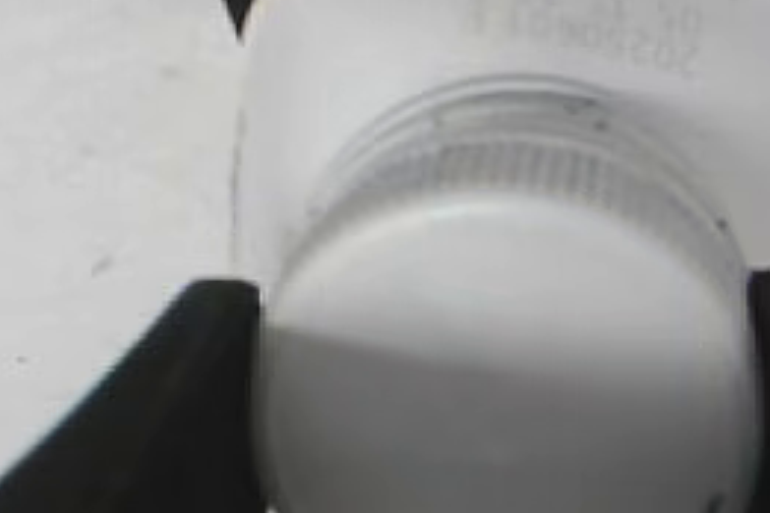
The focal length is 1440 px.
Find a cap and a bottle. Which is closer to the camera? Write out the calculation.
Cap: at (503, 423), depth: about 10.8 cm
Bottle: at (547, 10), depth: about 13.2 cm
Comparison: 10.8 < 13.2
Closer to the camera: cap
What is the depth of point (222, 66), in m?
0.23
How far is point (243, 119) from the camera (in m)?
0.14
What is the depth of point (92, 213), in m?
0.24
